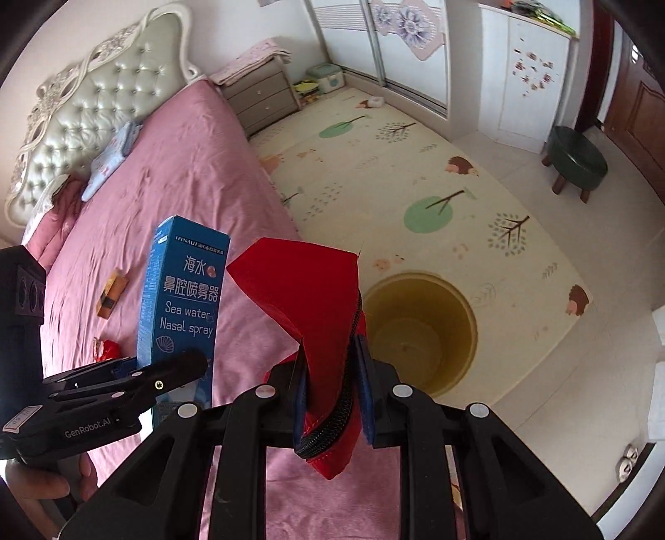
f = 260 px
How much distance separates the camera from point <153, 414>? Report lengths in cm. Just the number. 11.4
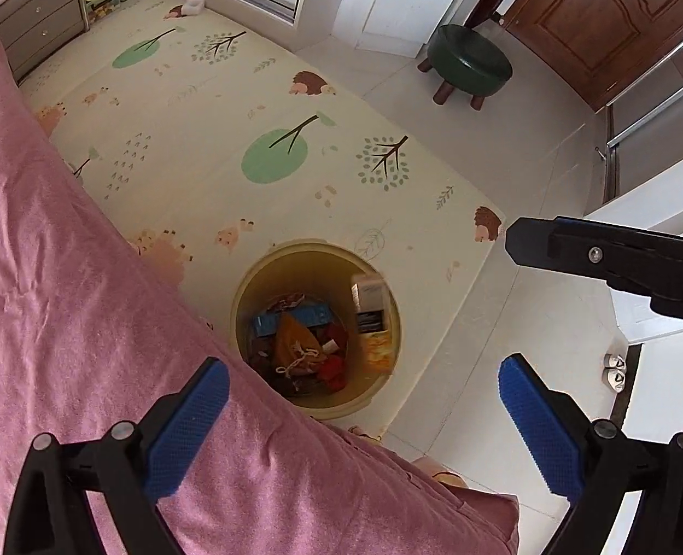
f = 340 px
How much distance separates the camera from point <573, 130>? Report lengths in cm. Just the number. 143.0
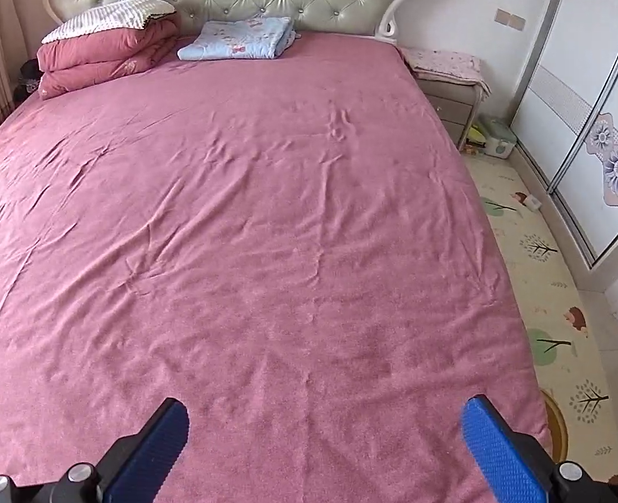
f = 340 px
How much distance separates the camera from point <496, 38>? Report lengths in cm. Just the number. 154.2
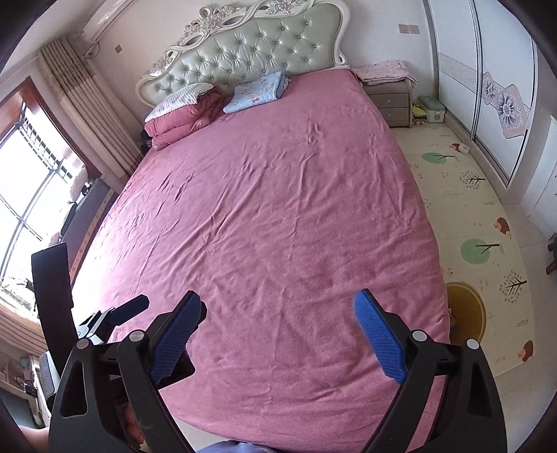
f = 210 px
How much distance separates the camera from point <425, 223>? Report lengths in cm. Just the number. 47.3
